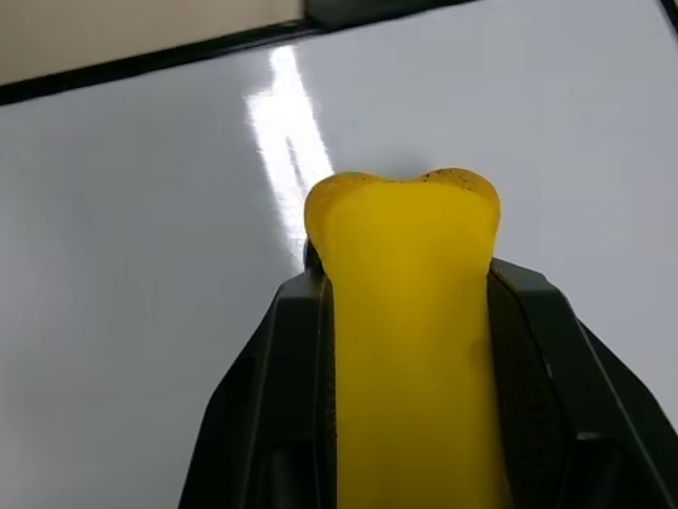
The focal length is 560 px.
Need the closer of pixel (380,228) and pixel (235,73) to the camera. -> Pixel (380,228) is closer.
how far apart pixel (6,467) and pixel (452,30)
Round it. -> About 5 inches.
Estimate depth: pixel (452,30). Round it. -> Roughly 5 inches.
